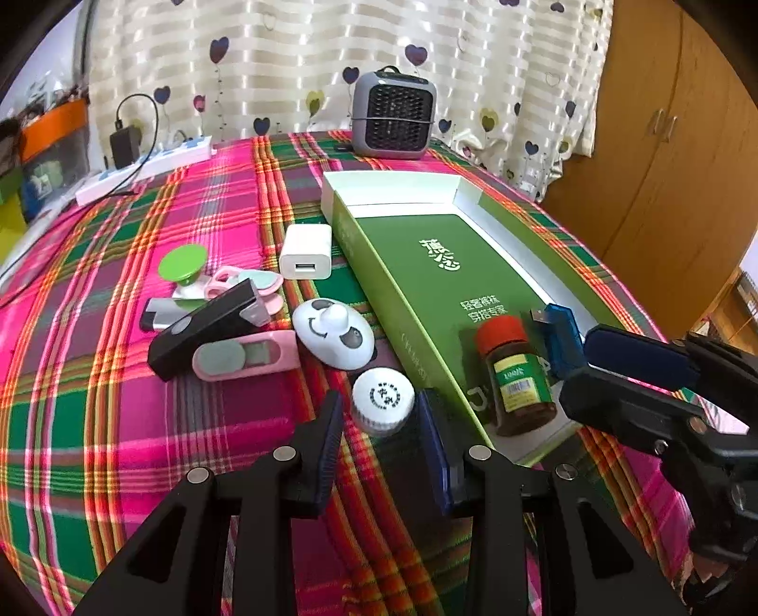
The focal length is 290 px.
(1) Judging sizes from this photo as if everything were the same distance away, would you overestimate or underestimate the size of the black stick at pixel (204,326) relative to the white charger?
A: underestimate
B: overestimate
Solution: B
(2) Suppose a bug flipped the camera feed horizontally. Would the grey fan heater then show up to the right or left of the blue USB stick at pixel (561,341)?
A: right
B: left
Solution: A
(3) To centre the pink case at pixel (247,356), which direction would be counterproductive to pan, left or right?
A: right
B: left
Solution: A
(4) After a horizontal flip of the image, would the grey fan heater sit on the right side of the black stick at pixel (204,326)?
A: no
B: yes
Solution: A
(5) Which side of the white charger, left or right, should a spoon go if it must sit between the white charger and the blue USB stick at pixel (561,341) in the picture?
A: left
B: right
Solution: B
